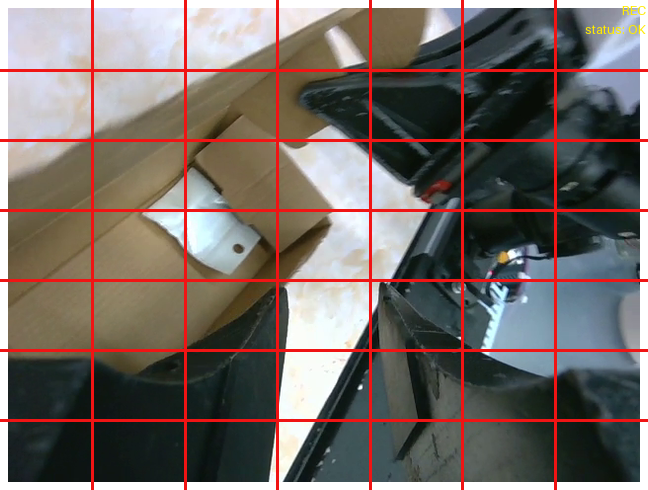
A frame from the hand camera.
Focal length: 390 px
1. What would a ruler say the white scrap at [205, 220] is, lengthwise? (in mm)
67 millimeters.
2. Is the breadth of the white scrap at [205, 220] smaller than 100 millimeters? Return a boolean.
True
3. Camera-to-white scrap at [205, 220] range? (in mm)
259 millimeters.
